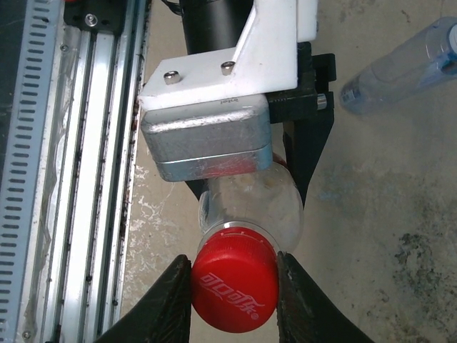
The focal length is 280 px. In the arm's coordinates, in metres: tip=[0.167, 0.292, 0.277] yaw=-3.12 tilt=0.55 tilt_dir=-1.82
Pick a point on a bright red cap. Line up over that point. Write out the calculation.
Bright red cap: pixel (233, 289)
Where the gripper would land: (232, 265)
Error right in the picture ≈ -0.001 m
Error up in the picture ≈ -0.006 m
Picture right, in the arm's axes = (cos(yaw), sin(yaw)) = (cos(-3.12), sin(-3.12)) = (-1.000, -0.022)
Picture up, in the arm's axes = (-sin(yaw), cos(yaw)) = (0.022, -1.000)
Move = error right × picture right + error up × picture up = -0.001 × (-1.000, -0.022) + (-0.006) × (0.022, -1.000) = (0.001, 0.006) m
New position = tip + move = (0.167, 0.292) + (0.001, 0.006) = (0.168, 0.298) m
Length of the move = √(0.001² + 0.006²) = 0.006 m
Lined up already (within 0.02 m)? 0.006 < 0.02, so yes
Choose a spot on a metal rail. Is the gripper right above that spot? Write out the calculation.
Metal rail: pixel (78, 143)
Where the gripper would land: (232, 265)
Error right in the picture ≈ -0.153 m
Error up in the picture ≈ 0.080 m
Picture right, in the arm's axes = (cos(yaw), sin(yaw)) = (cos(-3.12), sin(-3.12)) = (-1.000, -0.022)
Picture up, in the arm's axes = (-sin(yaw), cos(yaw)) = (0.022, -1.000)
Move = error right × picture right + error up × picture up = -0.153 × (-1.000, -0.022) + 0.080 × (0.022, -1.000) = (0.155, -0.077) m
New position = tip + move = (0.167, 0.292) + (0.155, -0.077) = (0.322, 0.215) m
Length of the move = √(0.155² + (-0.077)²) = 0.173 m
Lined up (within 0.02 m)? 0.173 ≥ 0.02, so no
